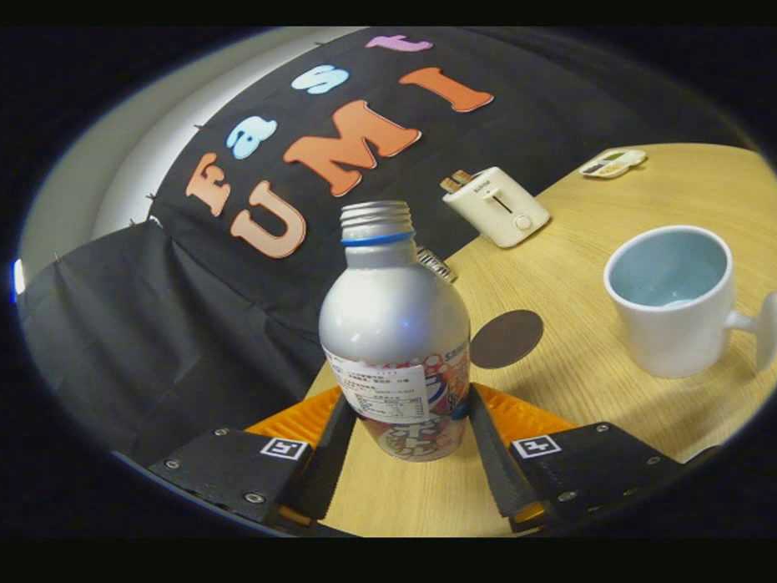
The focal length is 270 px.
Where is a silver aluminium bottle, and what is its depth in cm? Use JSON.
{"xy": [396, 341], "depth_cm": 9.1}
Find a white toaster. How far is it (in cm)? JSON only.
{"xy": [498, 205], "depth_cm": 41.7}
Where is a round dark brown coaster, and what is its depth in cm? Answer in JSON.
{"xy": [506, 338], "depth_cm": 27.0}
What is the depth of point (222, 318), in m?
1.023
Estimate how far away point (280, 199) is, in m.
0.854
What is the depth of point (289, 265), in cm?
101.2
